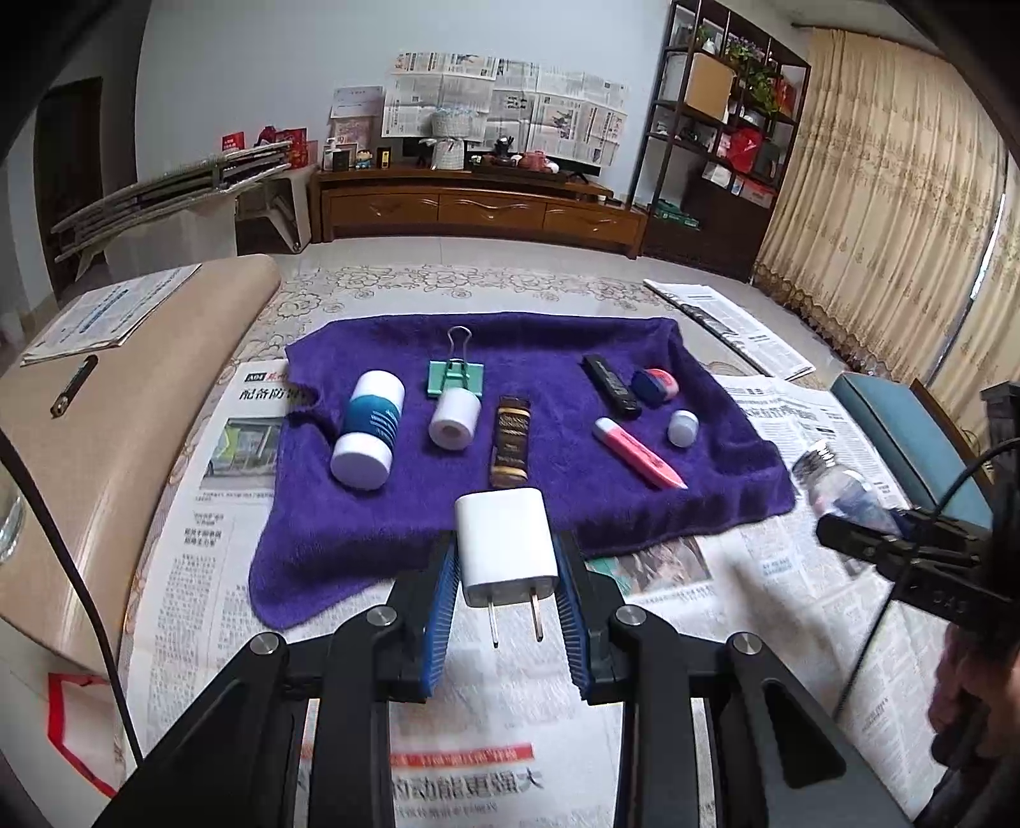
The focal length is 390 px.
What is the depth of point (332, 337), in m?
0.28
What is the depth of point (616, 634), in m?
0.07
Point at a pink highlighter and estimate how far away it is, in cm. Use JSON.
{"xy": [637, 453], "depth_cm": 26.1}
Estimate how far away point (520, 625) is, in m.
0.18
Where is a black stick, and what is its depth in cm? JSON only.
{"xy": [609, 385], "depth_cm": 31.5}
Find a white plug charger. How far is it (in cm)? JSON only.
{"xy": [505, 549], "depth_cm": 10.2}
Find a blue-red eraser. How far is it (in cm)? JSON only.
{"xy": [655, 385], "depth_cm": 31.1}
